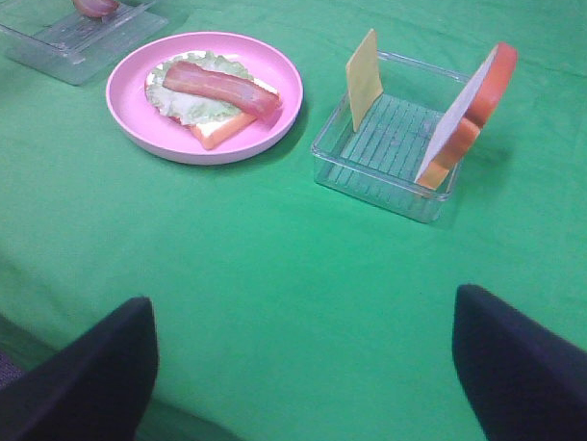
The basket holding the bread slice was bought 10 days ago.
1. Quick sanity check: pixel x=521, y=220 more than 25 centimeters out from the camera? Yes or no?
yes
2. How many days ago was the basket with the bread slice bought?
10 days ago
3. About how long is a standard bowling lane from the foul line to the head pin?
About 18 metres (60 feet)
4. Which one is more in the foreground, pixel x=41, y=209 or the cheese slice at pixel x=362, y=79?
pixel x=41, y=209
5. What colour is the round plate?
Pink
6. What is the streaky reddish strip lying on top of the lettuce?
It looks like a strip of bacon.
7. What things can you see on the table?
There is a plate holding an open sandwich, and two wire baskets with food-like items in them.
